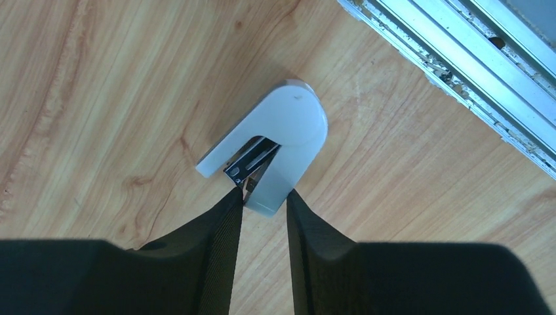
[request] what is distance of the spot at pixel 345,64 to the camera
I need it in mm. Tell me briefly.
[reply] Estimated at 135 mm.
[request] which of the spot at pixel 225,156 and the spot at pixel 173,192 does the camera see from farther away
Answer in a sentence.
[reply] I think the spot at pixel 173,192.
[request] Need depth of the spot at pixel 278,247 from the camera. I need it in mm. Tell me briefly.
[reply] 174 mm.
